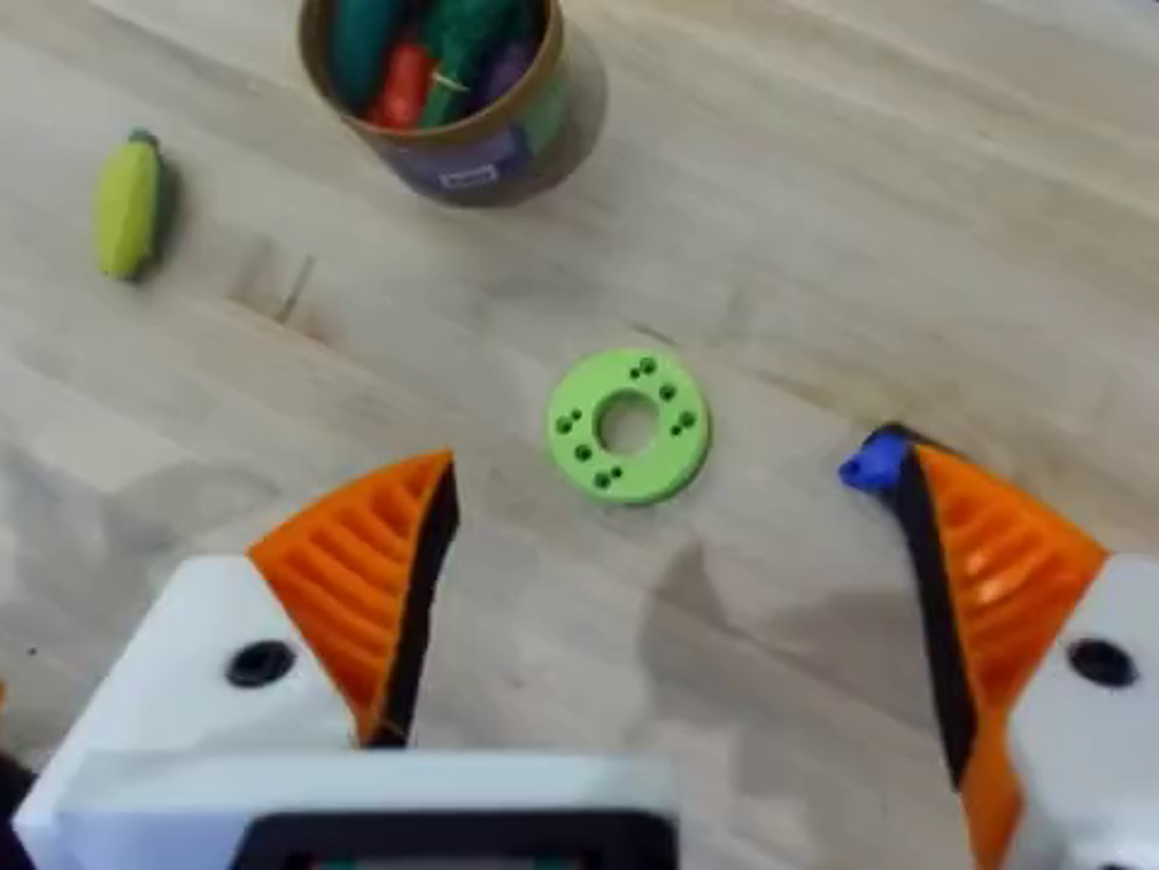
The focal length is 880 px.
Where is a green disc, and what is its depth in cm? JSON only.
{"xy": [636, 479], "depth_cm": 47.9}
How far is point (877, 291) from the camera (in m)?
0.509
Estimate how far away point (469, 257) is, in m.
0.536
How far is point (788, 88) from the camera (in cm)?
53.8
